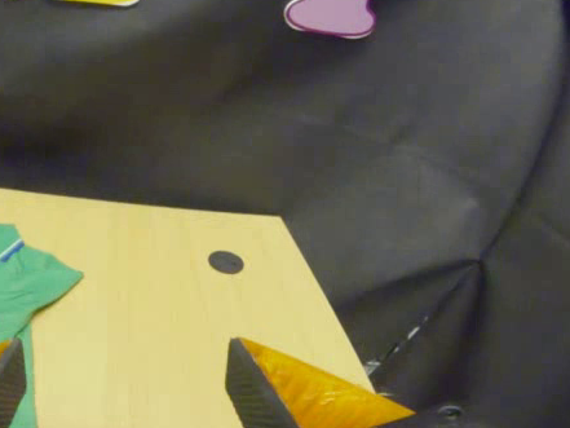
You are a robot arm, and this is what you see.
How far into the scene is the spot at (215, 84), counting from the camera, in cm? about 59.0 centimeters
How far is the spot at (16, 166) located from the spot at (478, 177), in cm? about 80.7 centimeters
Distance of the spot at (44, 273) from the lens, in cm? about 44.2 centimeters
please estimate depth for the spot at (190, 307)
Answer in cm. about 50.2 centimeters
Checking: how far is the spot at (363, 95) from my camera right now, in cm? about 64.3 centimeters
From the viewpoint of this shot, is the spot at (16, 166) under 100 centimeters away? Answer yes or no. yes
